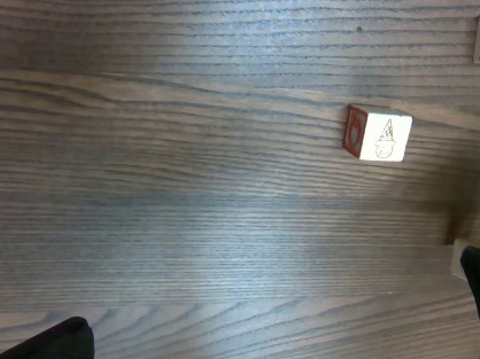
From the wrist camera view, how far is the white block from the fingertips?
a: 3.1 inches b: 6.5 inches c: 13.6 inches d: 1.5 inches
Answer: b
